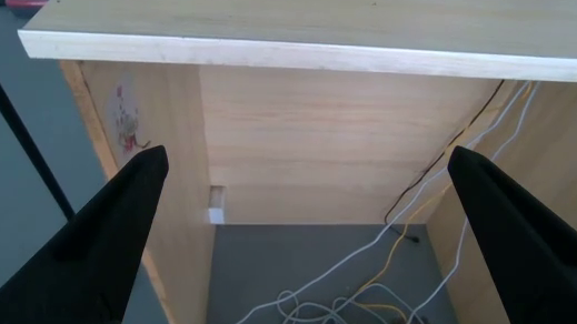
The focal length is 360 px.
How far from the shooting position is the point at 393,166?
41.18 inches

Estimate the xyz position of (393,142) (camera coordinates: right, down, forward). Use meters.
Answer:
(0.276, -0.049, 0.975)

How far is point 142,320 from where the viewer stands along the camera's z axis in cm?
101.4

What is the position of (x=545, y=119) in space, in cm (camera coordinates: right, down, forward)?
(54.8, -9.1, 79.0)

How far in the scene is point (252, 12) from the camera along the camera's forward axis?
0.26 metres

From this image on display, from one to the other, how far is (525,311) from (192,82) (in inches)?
27.23

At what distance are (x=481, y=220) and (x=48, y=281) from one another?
0.12 metres

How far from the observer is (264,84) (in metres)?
0.82

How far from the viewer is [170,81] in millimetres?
530

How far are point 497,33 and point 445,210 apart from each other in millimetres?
966

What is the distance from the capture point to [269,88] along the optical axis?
0.82 metres

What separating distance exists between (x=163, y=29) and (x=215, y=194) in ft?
2.70

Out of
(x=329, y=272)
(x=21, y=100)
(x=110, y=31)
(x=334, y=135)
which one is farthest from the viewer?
(x=21, y=100)

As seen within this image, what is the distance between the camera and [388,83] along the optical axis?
0.84 meters

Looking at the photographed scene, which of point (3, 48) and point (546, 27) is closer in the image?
point (546, 27)

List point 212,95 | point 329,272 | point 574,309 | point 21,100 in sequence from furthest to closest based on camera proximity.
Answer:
1. point 21,100
2. point 329,272
3. point 212,95
4. point 574,309

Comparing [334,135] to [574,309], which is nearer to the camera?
[574,309]

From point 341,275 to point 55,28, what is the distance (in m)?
1.03

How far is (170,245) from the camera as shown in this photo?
1.812 ft

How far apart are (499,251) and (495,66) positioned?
0.668 feet

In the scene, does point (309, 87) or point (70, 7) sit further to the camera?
point (309, 87)

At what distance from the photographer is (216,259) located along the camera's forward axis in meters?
1.11

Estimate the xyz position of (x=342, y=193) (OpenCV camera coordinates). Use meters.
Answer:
(0.166, 0.100, 1.123)
